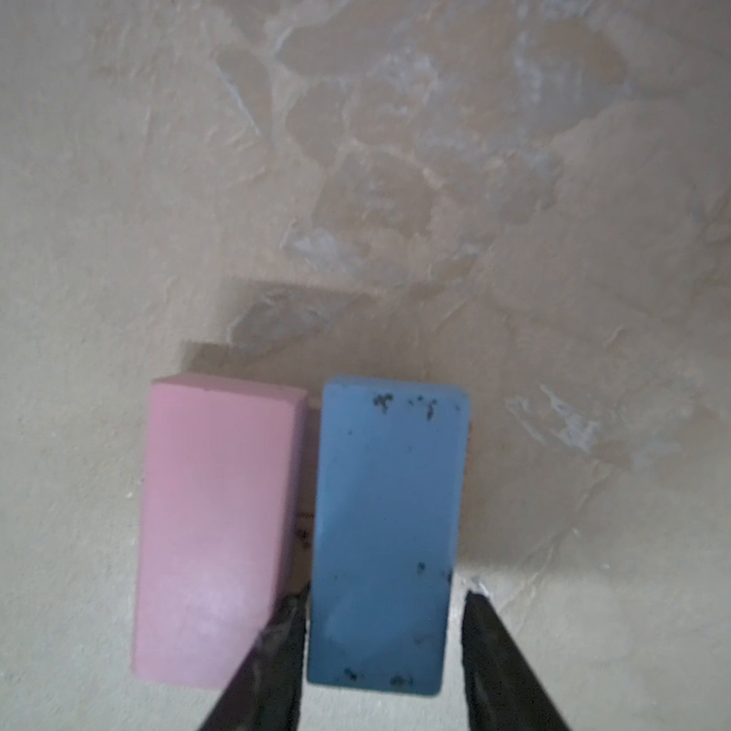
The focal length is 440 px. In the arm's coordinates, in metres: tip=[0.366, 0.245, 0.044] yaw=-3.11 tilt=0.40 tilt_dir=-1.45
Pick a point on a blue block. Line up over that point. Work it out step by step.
Blue block: at (386, 532)
Going straight down, the gripper lands at: (380, 628)
Offset right in the image: about 0.002 m
Offset up in the image: about 0.021 m
Image right, in the arm's axes = (cos(yaw), sin(yaw)) = (cos(-3.11), sin(-3.11)) = (-1.000, -0.032)
Image up, in the arm's axes = (-sin(yaw), cos(yaw)) = (0.032, -1.000)
Move = offset right * image right + offset up * image up = 0.002 * (-1.000, -0.032) + 0.021 * (0.032, -1.000) = (-0.001, -0.021) m
Goal = tip + move = (0.366, 0.245) + (-0.001, -0.021) = (0.365, 0.224) m
Distance to move = sqrt((-0.001)^2 + (-0.021)^2) = 0.021 m
Lined up before the move (within 0.02 m)? 0.021 >= 0.02, so no
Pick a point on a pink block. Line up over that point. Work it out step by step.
Pink block: at (212, 525)
Going straight down, the gripper lands at: (380, 628)
Offset right in the image: about -0.033 m
Offset up in the image: about 0.022 m
Image right, in the arm's axes = (cos(yaw), sin(yaw)) = (cos(-3.11), sin(-3.11)) = (-1.000, -0.032)
Image up, in the arm's axes = (-sin(yaw), cos(yaw)) = (0.032, -1.000)
Move = offset right * image right + offset up * image up = -0.033 * (-1.000, -0.032) + 0.022 * (0.032, -1.000) = (0.034, -0.021) m
Goal = tip + move = (0.366, 0.245) + (0.034, -0.021) = (0.400, 0.224) m
Distance to move = sqrt(0.034^2 + (-0.021)^2) = 0.040 m
Lined up before the move (within 0.02 m)? 0.040 >= 0.02, so no
